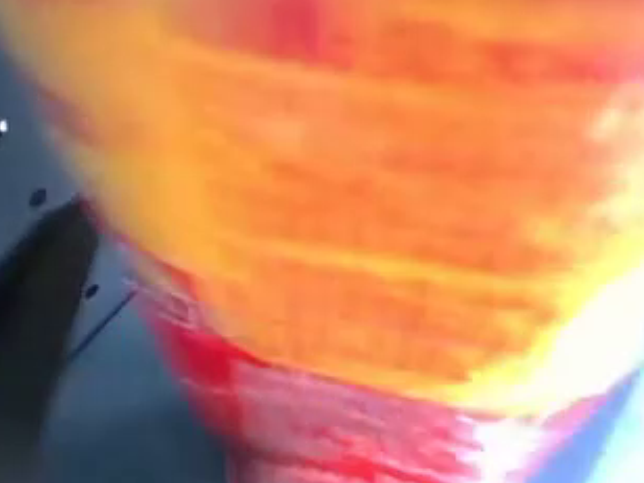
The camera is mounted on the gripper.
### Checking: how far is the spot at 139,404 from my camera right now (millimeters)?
208

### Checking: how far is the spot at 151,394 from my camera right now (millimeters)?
211

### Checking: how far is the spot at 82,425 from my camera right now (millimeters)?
204

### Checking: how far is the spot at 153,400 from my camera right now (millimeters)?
210

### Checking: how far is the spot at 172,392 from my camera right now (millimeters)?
212

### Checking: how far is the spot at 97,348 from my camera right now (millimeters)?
216

